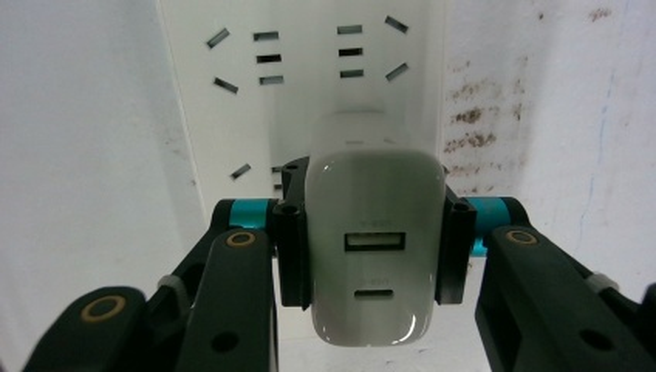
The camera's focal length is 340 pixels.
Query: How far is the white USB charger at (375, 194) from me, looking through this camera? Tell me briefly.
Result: About 7.9 centimetres.
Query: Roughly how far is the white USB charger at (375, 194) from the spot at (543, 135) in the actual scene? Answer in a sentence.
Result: That's roughly 10.9 centimetres.
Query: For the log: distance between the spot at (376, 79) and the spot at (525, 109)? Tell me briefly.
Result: approx 7.6 centimetres
